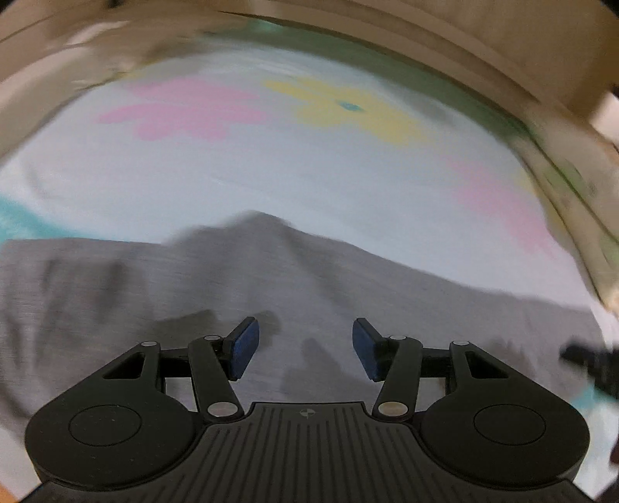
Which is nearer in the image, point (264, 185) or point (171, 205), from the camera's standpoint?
point (171, 205)

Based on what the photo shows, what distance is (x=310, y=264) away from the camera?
0.892 feet

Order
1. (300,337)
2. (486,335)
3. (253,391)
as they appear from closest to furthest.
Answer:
(253,391) < (300,337) < (486,335)

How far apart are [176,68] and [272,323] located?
0.62m

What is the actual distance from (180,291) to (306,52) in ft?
2.75

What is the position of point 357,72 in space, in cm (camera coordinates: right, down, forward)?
(14.5, -53.2, 70.3)

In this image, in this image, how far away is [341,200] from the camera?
353 mm

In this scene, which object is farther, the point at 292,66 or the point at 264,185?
the point at 292,66

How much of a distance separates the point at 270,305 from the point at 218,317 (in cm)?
4.5

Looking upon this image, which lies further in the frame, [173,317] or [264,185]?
[264,185]

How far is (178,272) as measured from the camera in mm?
232

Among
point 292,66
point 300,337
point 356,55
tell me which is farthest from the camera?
point 356,55

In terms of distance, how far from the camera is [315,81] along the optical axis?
58.1 centimetres

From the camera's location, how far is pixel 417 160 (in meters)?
0.47

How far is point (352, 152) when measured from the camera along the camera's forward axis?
0.43 meters

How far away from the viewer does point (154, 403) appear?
0.06m

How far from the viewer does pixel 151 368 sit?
7.2 cm

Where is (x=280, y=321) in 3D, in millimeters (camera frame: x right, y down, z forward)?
(-22, 55, 232)

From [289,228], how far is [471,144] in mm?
588

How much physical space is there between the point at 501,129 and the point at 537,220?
542mm

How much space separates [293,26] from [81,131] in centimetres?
91.8

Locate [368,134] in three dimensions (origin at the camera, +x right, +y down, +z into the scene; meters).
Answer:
(0.109, -0.218, 0.478)

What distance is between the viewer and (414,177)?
0.43 meters
